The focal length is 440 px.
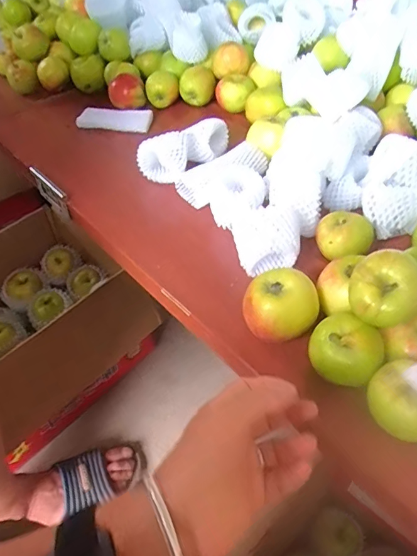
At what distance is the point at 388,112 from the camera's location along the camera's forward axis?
2.187 ft

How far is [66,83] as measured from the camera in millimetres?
881

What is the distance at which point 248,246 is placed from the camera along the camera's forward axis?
19.39 inches

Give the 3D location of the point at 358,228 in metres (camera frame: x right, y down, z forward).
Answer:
(0.164, -0.054, 0.485)

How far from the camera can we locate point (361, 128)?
1.919ft

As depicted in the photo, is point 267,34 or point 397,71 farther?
point 267,34

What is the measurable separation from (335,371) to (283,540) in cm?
37.7

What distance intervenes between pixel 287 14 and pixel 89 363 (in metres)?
0.699

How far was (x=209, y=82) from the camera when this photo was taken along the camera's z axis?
79.9 centimetres

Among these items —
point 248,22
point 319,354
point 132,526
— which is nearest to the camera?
point 132,526

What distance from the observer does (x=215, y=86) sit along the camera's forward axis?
79.5 cm

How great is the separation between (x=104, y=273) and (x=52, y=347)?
0.725 feet

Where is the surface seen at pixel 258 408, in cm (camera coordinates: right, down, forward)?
(2.8, 7.5, 25.3)

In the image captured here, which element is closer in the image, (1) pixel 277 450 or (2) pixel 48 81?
(1) pixel 277 450

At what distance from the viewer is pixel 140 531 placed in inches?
8.63

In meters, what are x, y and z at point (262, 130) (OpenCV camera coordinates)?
(0.080, -0.216, 0.653)

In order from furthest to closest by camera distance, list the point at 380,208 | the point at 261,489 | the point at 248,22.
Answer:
the point at 248,22 → the point at 380,208 → the point at 261,489

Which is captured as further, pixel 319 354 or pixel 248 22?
pixel 248 22

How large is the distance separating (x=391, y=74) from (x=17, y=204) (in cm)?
85.2

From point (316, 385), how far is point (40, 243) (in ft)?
2.223

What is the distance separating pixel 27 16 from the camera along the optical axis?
102.4cm

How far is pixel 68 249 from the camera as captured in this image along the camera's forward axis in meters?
0.910

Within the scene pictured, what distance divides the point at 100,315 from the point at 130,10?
614 mm
